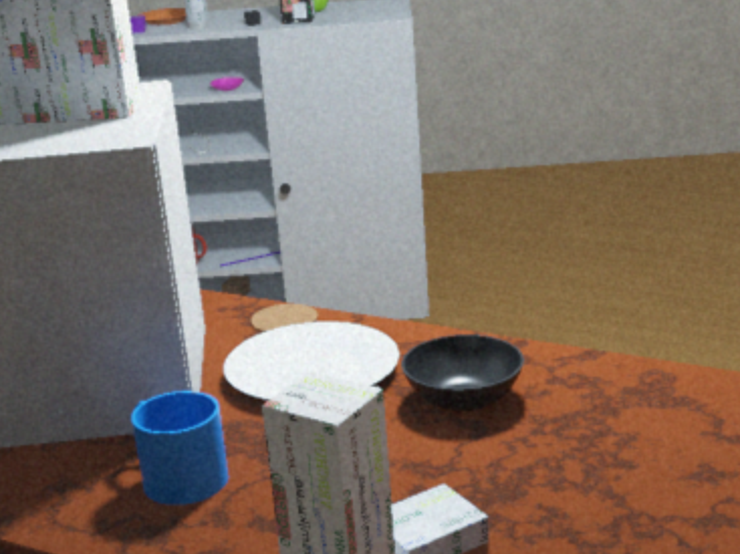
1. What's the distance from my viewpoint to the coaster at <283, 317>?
Looks like 1.63 m.
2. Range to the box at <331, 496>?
The box at <331, 496> sits about 1.00 m away.
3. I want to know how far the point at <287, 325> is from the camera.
Somewhere near 1.61 m.
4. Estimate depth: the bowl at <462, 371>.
1.44 m from the camera.
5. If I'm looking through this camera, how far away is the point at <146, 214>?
That's 1.29 m.
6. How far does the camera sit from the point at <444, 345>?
It's 1.45 m away.
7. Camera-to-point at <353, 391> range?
1.02 m, roughly.
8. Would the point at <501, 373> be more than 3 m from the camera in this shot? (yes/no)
No.
